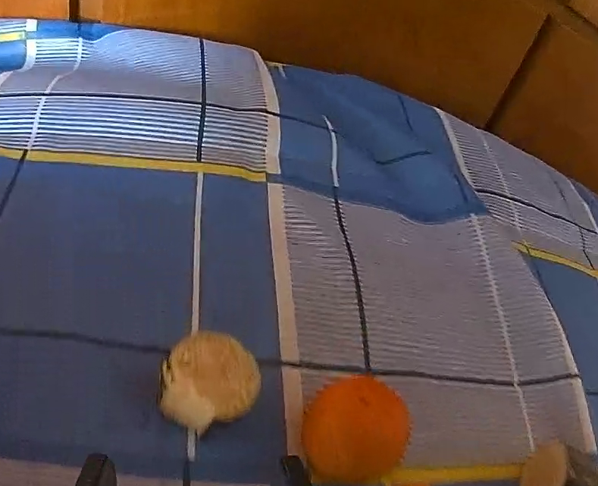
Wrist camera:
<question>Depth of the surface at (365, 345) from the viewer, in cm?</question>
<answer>Roughly 20.6 cm.</answer>
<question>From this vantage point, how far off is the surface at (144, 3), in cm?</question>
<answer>The surface at (144, 3) sits about 31.4 cm away.</answer>
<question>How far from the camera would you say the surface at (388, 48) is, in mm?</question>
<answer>The camera is 375 mm from the surface at (388, 48).</answer>
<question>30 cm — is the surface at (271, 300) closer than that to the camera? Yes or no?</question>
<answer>yes</answer>
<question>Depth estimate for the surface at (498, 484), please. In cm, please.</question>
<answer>I'd say 18.0 cm.</answer>
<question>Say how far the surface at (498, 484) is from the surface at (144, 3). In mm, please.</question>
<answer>381 mm or so.</answer>
